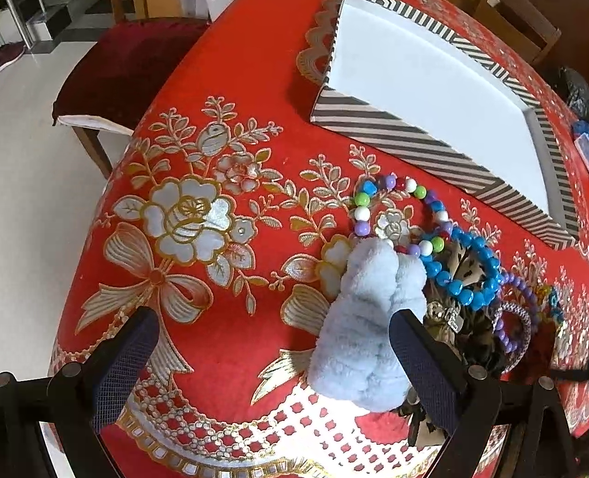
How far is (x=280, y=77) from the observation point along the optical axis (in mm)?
191

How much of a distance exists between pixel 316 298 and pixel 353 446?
9.6 cm

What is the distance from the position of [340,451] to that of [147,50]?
834mm

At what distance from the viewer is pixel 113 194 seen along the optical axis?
14.1 centimetres

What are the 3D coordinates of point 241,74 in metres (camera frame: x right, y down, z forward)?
(-0.038, -0.123, 0.184)

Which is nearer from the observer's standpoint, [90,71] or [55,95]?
[90,71]

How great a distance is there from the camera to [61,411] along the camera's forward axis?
4.4cm

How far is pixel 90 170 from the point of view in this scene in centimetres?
84.6

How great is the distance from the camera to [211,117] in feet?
0.549

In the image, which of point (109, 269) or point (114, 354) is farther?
point (109, 269)

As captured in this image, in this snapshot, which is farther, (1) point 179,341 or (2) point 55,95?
(2) point 55,95

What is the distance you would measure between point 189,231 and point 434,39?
1.176 ft

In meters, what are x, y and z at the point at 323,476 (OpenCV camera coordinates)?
(0.020, 0.140, 0.124)

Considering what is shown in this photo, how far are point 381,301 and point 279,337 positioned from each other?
55mm

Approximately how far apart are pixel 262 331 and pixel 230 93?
15.5cm

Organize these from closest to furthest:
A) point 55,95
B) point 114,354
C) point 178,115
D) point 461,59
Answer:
point 114,354 → point 178,115 → point 461,59 → point 55,95

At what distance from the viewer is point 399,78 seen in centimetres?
22.3

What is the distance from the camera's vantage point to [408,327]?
9.6 cm

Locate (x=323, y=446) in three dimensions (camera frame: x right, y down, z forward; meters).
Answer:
(0.019, 0.118, 0.130)

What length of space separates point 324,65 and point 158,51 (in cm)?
59.9

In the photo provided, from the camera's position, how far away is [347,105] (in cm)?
15.5

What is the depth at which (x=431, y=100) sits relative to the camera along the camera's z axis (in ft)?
0.739

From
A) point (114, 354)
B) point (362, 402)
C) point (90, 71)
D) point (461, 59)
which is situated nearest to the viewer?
point (114, 354)
